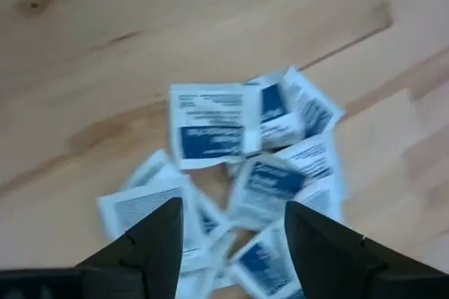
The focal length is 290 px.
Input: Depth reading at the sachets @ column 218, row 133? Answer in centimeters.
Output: 16.5
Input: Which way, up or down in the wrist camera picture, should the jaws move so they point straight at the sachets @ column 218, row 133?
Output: up
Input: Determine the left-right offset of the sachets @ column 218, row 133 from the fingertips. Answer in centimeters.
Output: left by 0.6
